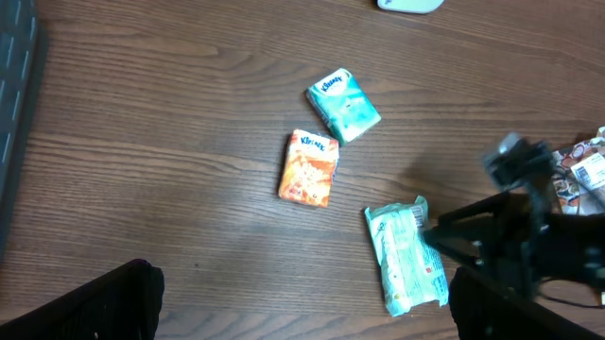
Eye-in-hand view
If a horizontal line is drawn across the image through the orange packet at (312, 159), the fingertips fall below it.
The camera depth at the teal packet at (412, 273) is 33.9 cm.
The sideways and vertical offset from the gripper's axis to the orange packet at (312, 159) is 0.9 cm to the right and 5.7 cm down.
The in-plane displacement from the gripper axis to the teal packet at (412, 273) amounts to 12.1 cm to the right and 17.9 cm down.
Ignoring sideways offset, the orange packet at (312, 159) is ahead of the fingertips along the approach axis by 22.1 cm.
